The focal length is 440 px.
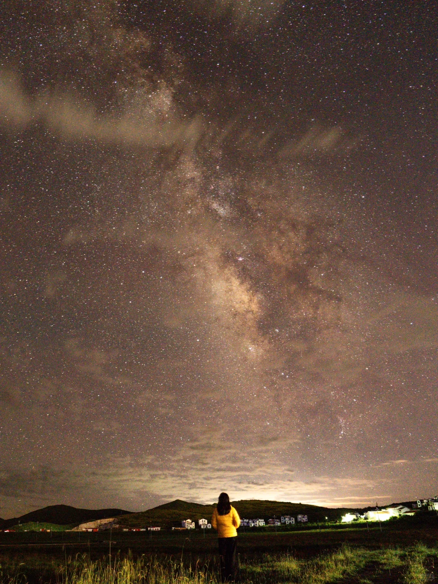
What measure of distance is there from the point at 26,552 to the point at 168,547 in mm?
8565

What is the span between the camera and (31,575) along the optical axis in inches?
494

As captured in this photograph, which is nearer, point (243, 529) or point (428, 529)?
point (428, 529)

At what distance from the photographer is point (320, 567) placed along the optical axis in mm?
11625

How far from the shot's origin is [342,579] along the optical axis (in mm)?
9750

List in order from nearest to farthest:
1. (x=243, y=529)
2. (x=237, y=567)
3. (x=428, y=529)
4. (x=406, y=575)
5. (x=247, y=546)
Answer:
(x=237, y=567) → (x=406, y=575) → (x=247, y=546) → (x=428, y=529) → (x=243, y=529)

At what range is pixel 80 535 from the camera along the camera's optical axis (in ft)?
221

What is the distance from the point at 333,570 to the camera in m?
10.8

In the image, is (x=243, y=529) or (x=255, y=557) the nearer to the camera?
(x=255, y=557)

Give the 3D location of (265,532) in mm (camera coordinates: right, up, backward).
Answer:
(6117, -31930, -58719)

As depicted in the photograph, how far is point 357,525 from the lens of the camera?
2349 inches

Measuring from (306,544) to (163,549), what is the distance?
8.51 meters

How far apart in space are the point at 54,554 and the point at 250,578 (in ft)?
60.5

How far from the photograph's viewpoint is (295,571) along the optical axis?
35.3ft

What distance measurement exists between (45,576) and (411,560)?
10546 mm

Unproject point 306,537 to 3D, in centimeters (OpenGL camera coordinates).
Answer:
(702, -1964, -3534)

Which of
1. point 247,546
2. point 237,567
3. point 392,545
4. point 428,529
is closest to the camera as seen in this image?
point 237,567

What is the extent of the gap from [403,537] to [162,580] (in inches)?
1023

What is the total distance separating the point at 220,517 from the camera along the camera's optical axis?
7.28 metres

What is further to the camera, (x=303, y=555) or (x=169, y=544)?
(x=169, y=544)

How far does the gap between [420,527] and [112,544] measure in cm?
3103

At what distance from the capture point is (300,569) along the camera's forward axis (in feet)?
36.9

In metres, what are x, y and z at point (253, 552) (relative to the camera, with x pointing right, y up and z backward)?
(1.60, -11.98, -20.34)
